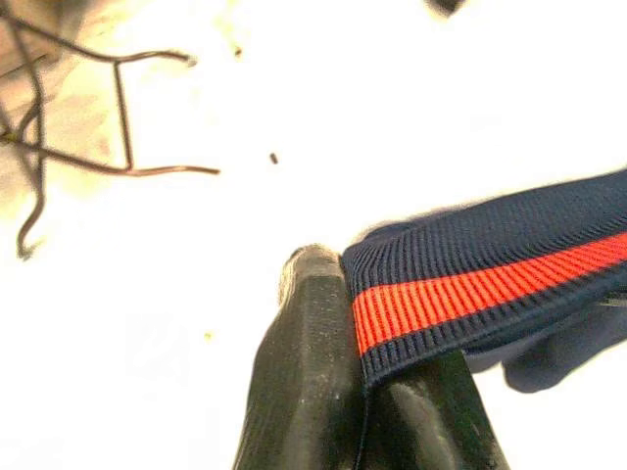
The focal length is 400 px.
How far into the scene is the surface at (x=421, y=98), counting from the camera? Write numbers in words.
Ninety-four centimetres
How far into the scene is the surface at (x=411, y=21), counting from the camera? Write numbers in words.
One hundred four centimetres
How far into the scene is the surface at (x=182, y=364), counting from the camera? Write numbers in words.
Eighty-three centimetres
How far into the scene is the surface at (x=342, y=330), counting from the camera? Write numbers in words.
Six centimetres
